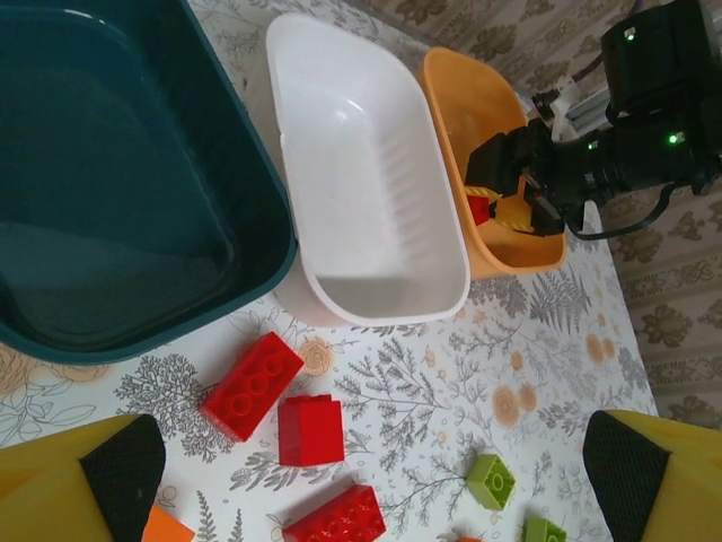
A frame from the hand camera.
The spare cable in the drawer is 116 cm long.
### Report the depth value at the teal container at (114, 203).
~10.8 inches

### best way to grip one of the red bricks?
Close the jaws on two opposite flat sides and lift straight up, keeping off the studs.

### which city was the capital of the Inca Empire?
Cusco was the capital of the Inca Empire.

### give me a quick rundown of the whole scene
Dark teal, white and orange bins sit side by side on a floral-patterned tabletop, with red, green and orange toy bricks scattered in front of them. A black robot arm has its gripper in the orange bin, near a red object. Yellow and black gripper fingers show at the bottom corners of the view.

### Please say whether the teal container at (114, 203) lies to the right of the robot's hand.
no

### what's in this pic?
A table with three plastic bins, some loose toy bricks and a black robot arm reaching into the orange bin.

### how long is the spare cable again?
116 cm

